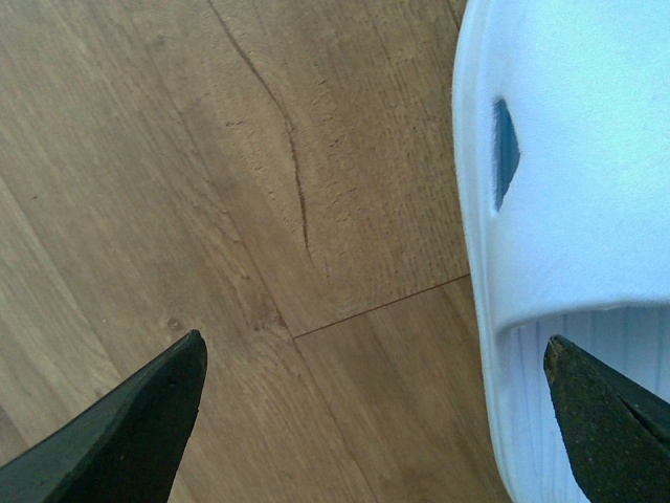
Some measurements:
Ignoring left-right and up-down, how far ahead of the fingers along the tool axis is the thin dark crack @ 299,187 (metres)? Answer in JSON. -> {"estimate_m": 0.075}
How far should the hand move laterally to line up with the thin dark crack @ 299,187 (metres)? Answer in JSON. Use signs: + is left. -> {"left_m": 0.022}
